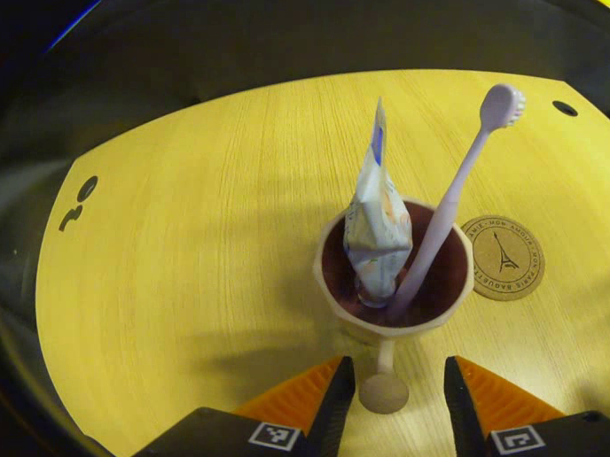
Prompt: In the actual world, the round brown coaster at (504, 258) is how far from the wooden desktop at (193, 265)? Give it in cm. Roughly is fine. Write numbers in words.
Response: Twenty-nine centimetres.

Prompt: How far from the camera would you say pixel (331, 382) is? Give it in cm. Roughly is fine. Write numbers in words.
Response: Eleven centimetres.

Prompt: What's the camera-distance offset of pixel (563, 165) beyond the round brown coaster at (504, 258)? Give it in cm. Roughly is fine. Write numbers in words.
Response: Four centimetres.

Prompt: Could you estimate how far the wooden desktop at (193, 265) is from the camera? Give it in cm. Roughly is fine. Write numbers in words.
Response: Twenty-six centimetres.

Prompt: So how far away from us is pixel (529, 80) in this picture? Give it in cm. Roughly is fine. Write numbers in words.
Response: Thirty-six centimetres.

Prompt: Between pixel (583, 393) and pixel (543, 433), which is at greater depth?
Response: Pixel (583, 393).

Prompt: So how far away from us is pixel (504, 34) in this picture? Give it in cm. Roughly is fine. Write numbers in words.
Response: Twenty-seven centimetres.

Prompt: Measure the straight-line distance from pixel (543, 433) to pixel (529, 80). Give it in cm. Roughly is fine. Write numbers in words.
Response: Sixty-four centimetres.

